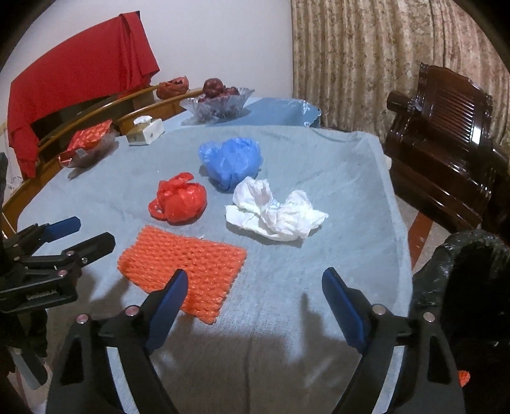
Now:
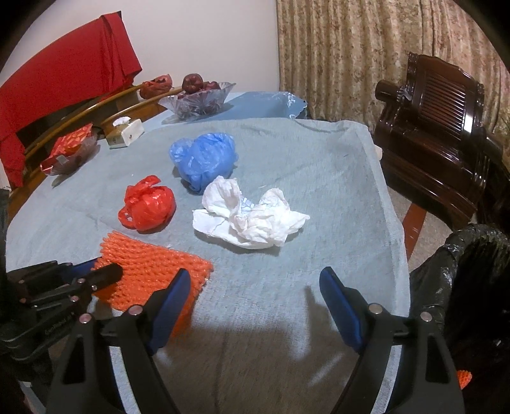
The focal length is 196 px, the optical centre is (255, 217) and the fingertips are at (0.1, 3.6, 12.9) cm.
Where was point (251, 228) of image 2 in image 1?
[280, 222]
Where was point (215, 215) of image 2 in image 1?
[245, 210]
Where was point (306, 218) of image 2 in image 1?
[326, 216]
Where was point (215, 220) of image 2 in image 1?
[246, 215]
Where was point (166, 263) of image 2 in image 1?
[201, 250]
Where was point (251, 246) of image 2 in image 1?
[279, 237]
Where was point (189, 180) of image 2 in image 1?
[218, 179]
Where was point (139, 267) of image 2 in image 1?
[172, 256]
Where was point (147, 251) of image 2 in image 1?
[180, 241]
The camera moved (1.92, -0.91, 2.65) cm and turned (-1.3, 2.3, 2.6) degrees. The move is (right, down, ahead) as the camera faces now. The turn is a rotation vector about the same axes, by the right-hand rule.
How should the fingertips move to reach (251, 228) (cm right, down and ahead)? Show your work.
Match in image 1: (280, 222)
Lens distortion: small
Corrected for the turn = (280, 222) rotated by (1.3, -2.3, -2.6) degrees = (272, 217)
Parallax in x = 272 - 251 = 21 px
Pixels from centre = 272 - 255 = 17 px
Depth = (focal length * move right - pixels from centre * move ahead) / parallax = (196 * 1.92 - 17 * 2.65) / 21 = (376.32 - 45.05) / 21 = 331.27 / 21 = 15.8 cm
Right of the camera = (x - centre x) * depth / focal length = (251 - 255) * 15.8 / 196 = -0.3 cm
Down from the camera = (y - centre y) * depth / focal length = (228 - 217) * 15.8 / 196 = 0.9 cm
From the fingertips = (right, down, depth) - fingertips = (-0.3, 0.9, 15.8) - (0.1, 3.6, 12.9) = (-0.4, -2.7, 2.9) cm
Between the fingers? no
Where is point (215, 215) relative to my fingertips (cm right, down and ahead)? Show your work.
Match in image 1: (245, 210)
Lens distortion: small
Corrected for the turn = (245, 210) rotated by (1.3, -2.3, -2.6) degrees = (237, 206)
Parallax in x = 237 - 215 = 22 px
Pixels from centre = 237 - 255 = -18 px
Depth = (focal length * move right - pixels from centre * move ahead) / parallax = (196 * 1.92 - (-18) * 2.65) / 22 = (376.32 - (-47.7)) / 22 = 424.02 / 22 = 19.3 cm
Right of the camera = (x - centre x) * depth / focal length = (215 - 255) * 19.3 / 196 = -3.9 cm
Down from the camera = (y - centre y) * depth / focal length = (215 - 217) * 19.3 / 196 = -0.2 cm
From the fingertips = (right, down, depth) - fingertips = (-3.9, -0.2, 19.3) - (0.1, 3.6, 12.9) = (-4.0, -3.8, 6.4) cm
Between the fingers? no
